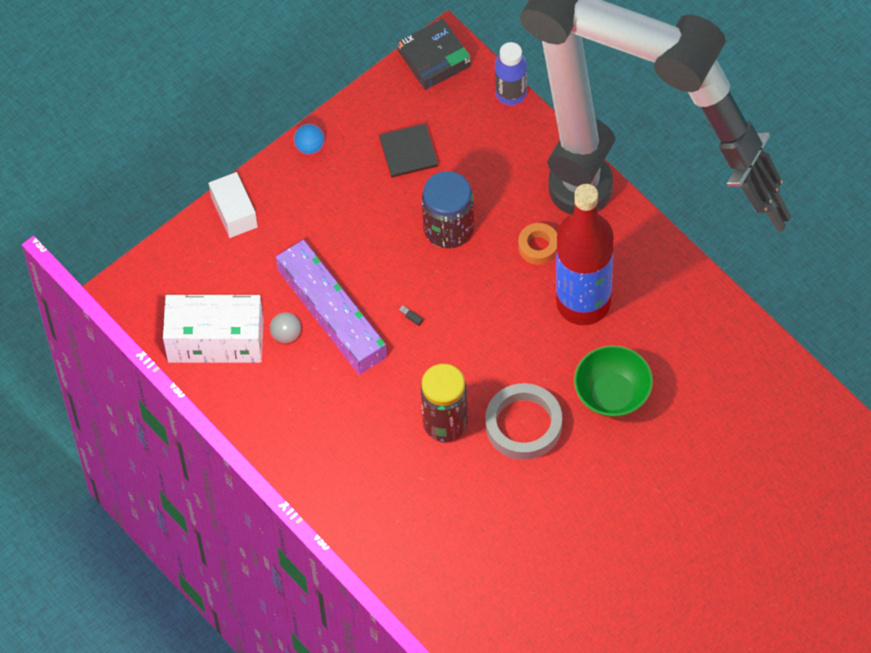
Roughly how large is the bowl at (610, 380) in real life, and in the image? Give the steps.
True size ≈ 10.4 cm
Opposite edges: (578, 364), (646, 398)
Size in pixels = √((646 − 578)² + (398 − 364)²) = 76 px
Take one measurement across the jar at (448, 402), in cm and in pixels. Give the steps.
True size ≈ 6.0 cm
Opposite edges: (422, 404), (467, 401)
Size in pixels = √((467 − 422)² + (404 − 401)²) = 45 px
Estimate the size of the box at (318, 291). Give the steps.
True size ≈ 20.9 cm
Opposite edges: (286, 249), (375, 364)
Size in pixels = √((375 − 286)² + (364 − 249)²) = 145 px
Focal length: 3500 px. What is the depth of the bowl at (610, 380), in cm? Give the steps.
Depth = focal length × true size ÷ size in pixels = 3500 × 10.4 ÷ 76 = 478.9 cm
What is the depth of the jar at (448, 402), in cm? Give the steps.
Depth = focal length × true size ÷ size in pixels = 3500 × 6.0 ÷ 45 = 466.7 cm
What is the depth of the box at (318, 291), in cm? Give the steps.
Depth = focal length × true size ÷ size in pixels = 3500 × 20.9 ÷ 145 = 504.5 cm
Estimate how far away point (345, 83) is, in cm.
573.3
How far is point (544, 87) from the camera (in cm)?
571.9
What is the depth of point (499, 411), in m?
4.768
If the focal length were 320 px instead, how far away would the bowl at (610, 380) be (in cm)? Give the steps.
Depth = focal length × true size ÷ size in pixels = 320 × 10.4 ÷ 76 = 43.8 cm
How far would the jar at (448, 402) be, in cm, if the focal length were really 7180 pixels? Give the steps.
Depth = focal length × true size ÷ size in pixels = 7180 × 6.0 ÷ 45 = 957.3 cm
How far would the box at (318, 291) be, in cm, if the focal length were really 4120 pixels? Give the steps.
Depth = focal length × true size ÷ size in pixels = 4120 × 20.9 ÷ 145 = 593.8 cm
